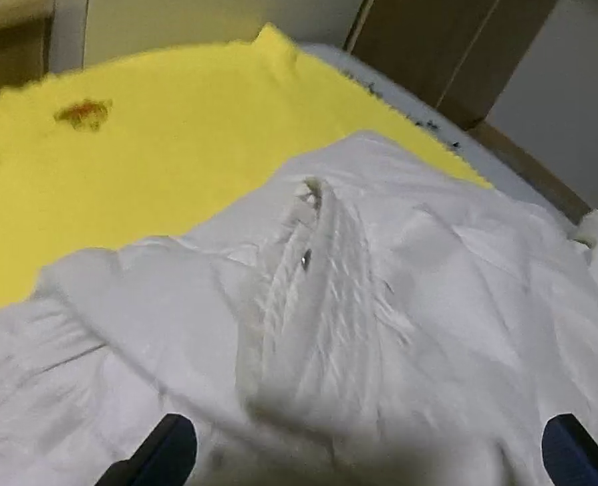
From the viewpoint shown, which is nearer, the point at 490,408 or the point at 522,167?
the point at 490,408

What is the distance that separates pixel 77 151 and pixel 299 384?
0.913 feet

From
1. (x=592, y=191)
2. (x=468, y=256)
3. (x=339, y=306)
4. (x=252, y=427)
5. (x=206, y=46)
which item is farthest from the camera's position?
(x=592, y=191)

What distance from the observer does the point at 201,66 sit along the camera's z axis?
45.3cm

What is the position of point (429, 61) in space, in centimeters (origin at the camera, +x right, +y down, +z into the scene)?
(35.6, -54.7, 110.1)

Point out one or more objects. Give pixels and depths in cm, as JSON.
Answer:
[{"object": "yellow sheet", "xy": [119, 180], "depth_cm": 29.9}, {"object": "ribbed cuff", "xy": [307, 273], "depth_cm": 20.4}, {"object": "white zip-front jacket", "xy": [440, 367], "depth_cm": 18.8}]

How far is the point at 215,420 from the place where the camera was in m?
0.142

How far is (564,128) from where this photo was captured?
1564 mm

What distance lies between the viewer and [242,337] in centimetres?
16.9

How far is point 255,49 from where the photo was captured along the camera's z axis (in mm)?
528

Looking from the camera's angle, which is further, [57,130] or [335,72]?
[335,72]

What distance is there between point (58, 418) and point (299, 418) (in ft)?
0.365

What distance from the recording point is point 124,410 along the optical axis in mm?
163

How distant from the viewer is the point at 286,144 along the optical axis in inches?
15.11

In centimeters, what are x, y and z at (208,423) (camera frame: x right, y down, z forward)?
(-3.6, 6.6, 14.3)

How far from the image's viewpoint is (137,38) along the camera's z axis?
470 mm

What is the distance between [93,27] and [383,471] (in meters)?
0.529

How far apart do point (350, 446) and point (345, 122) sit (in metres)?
0.361
